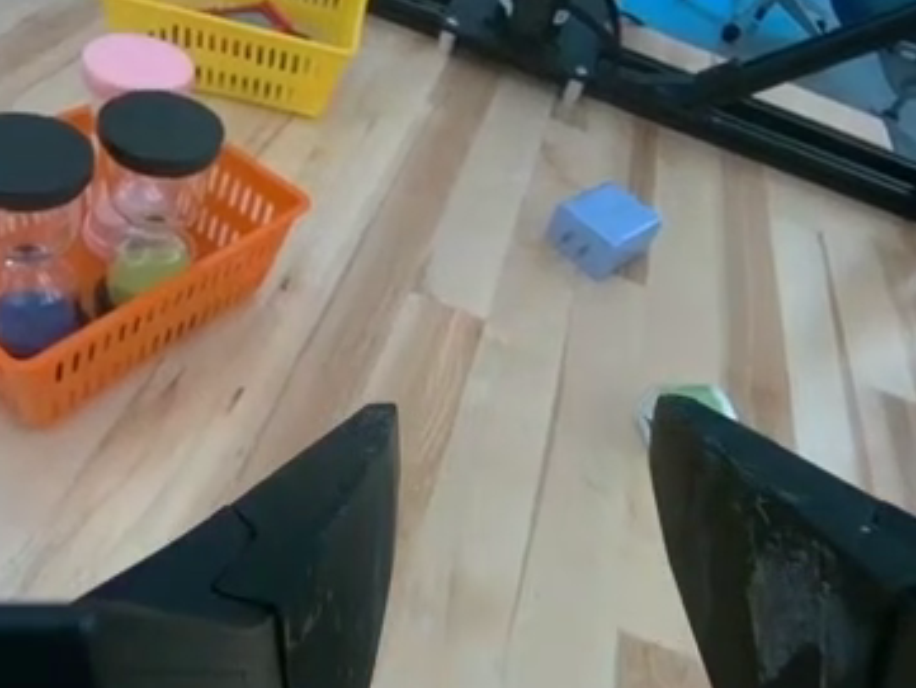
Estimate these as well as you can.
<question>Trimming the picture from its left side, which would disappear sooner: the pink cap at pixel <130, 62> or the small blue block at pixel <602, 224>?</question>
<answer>the pink cap</answer>
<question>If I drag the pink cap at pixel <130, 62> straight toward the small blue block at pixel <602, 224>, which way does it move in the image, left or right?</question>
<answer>right</answer>
